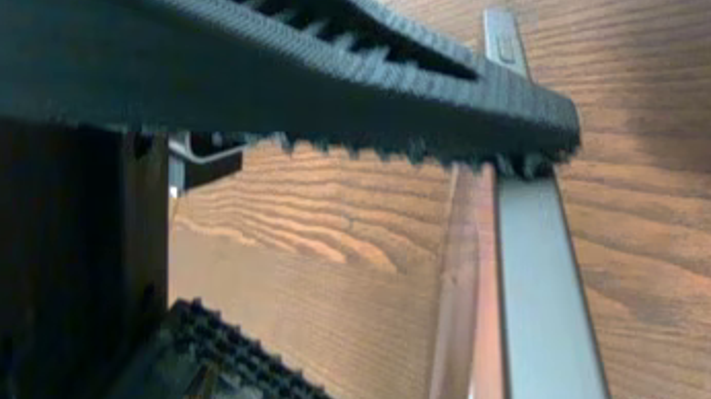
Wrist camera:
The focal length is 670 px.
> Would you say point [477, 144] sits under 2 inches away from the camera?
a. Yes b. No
b
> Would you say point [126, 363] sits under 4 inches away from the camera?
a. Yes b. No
b
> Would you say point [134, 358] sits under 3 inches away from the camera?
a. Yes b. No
b
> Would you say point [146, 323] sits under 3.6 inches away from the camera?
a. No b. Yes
a
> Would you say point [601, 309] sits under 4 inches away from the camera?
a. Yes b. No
b
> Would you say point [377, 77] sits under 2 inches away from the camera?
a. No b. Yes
a
